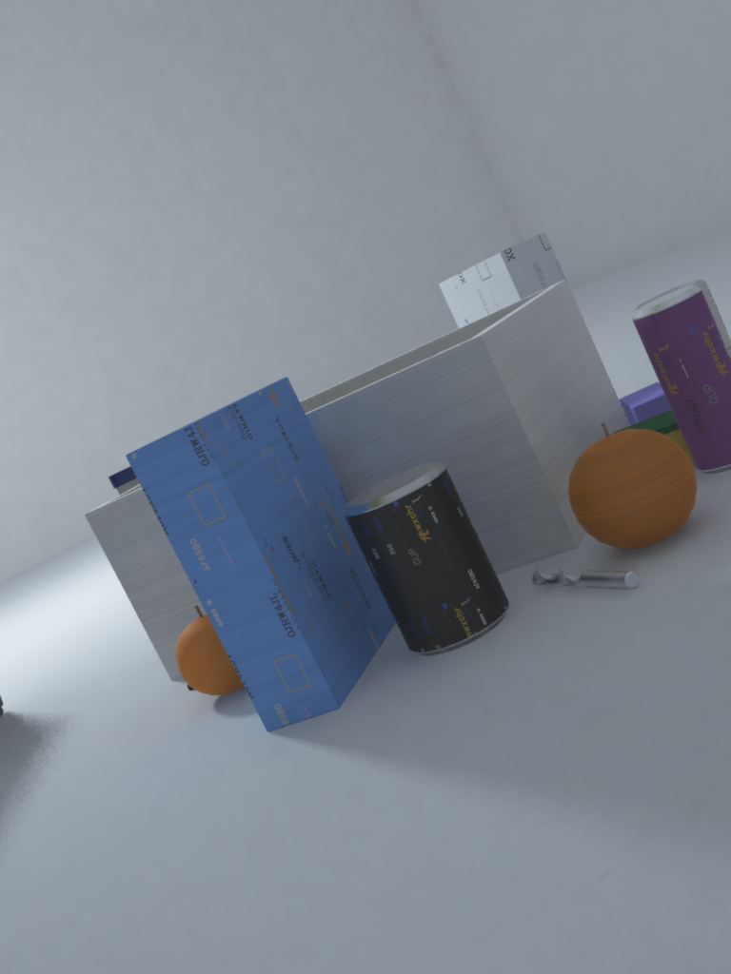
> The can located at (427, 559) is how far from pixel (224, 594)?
about 13.1 cm
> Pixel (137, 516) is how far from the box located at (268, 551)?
about 27.9 cm
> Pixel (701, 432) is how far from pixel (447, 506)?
about 22.8 cm
